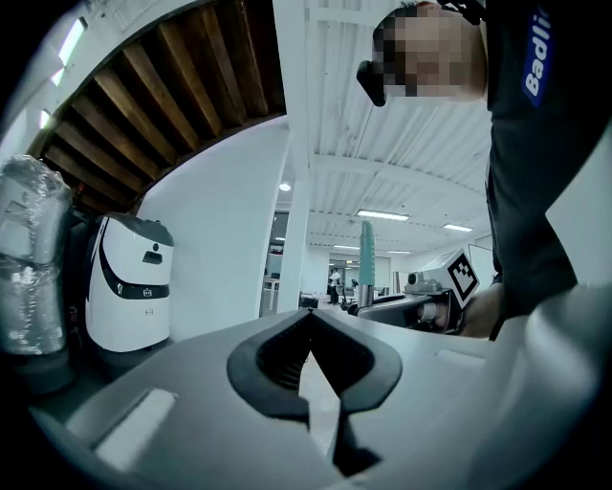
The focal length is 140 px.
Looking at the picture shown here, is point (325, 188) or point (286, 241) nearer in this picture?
point (286, 241)

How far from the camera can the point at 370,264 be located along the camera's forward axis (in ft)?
0.623

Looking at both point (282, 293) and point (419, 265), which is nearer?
point (282, 293)

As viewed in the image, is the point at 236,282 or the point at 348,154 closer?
the point at 236,282

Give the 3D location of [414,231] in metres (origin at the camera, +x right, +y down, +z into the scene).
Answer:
(3.374, -0.218, 3.965)

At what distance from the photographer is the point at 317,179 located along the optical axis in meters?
2.529

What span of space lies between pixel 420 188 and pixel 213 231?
10.655ft

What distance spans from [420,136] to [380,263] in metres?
5.019

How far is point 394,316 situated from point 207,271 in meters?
1.195

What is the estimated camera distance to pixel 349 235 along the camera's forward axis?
478.4 centimetres

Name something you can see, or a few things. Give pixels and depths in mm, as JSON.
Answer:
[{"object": "handle", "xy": [368, 254], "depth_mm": 196}]

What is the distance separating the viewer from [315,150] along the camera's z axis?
1.892 meters

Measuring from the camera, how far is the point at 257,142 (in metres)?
1.311

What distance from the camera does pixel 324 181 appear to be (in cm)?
255.8

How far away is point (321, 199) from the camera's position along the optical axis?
3.178 meters

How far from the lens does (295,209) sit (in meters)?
2.047

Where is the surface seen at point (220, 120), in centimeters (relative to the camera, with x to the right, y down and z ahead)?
(-87.1, -117.5, 106.1)

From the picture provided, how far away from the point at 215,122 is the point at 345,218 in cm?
342.0
